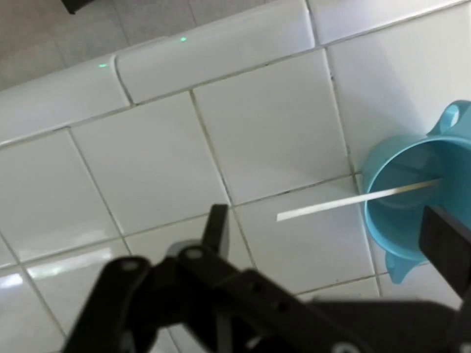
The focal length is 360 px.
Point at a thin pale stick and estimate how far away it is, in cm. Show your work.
Pixel: (322, 206)
Edges: (276, 217), (437, 180)
Apparent size = sqrt((437 - 276)**2 + (217 - 180)**2) = 165 px
Physical size ~ 14.6 cm
Depth = focal length * physical size / apparent size = 360 * 14.6 / 165 = 31.9 cm
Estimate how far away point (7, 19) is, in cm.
118.4
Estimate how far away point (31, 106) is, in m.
0.30
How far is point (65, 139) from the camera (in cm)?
31.2
